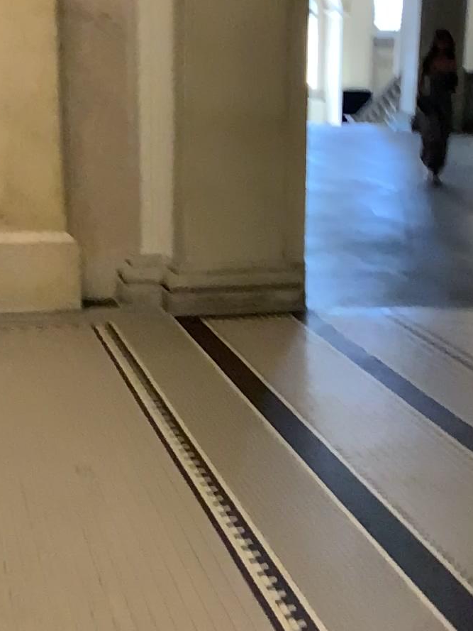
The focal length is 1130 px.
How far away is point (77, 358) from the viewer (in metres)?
4.90

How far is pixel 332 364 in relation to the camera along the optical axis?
16.0ft

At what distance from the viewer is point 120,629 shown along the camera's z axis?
270 centimetres

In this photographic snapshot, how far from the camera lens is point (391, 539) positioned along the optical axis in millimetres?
3169

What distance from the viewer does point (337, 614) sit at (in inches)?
109

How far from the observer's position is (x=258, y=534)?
321cm

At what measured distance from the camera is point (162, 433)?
13.2ft

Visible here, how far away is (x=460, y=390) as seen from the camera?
14.6 feet
